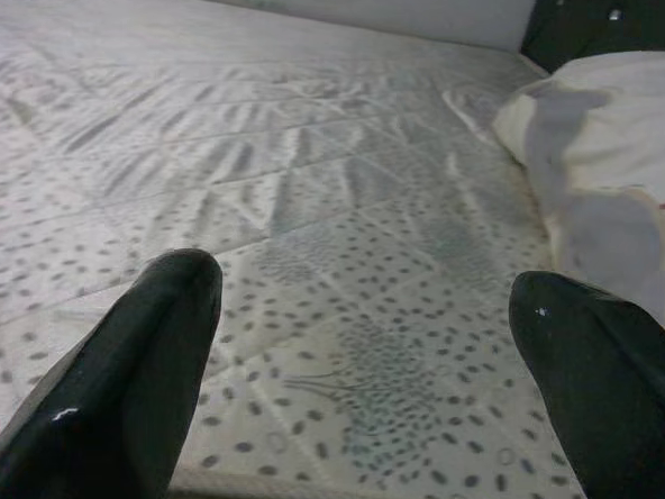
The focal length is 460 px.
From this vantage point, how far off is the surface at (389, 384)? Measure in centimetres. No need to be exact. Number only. 28
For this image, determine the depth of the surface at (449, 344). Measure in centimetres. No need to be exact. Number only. 31
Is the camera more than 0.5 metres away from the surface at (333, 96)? Yes
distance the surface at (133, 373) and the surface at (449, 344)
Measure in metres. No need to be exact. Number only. 0.28
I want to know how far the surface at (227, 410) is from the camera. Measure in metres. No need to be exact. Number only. 0.25
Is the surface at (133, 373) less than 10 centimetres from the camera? Yes
